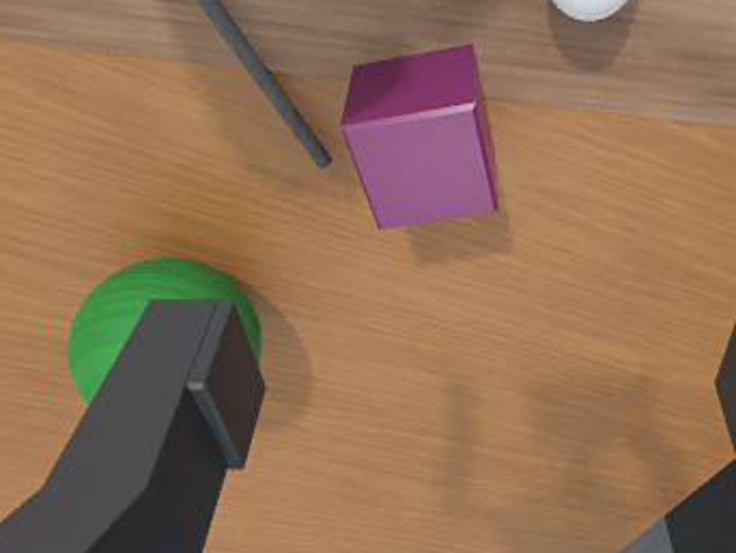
Depth reading at the cube at (x=422, y=136) in centimetres? Return JSON.

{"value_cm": 19.8}

For the surface at (x=610, y=468) and the surface at (x=237, y=162), which is farther from the camera? Return JSON.

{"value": "surface at (x=610, y=468)"}

the depth at the surface at (x=545, y=452) in centimetres? Return JSON.

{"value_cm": 37.6}

what is distance of the surface at (x=422, y=474) to the camera
In centimetres, please. Return JSON.

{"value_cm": 39.9}

Find the distance between the surface at (x=427, y=353) and the camera. In centimetres, please. Return JSON.

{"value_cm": 32.5}

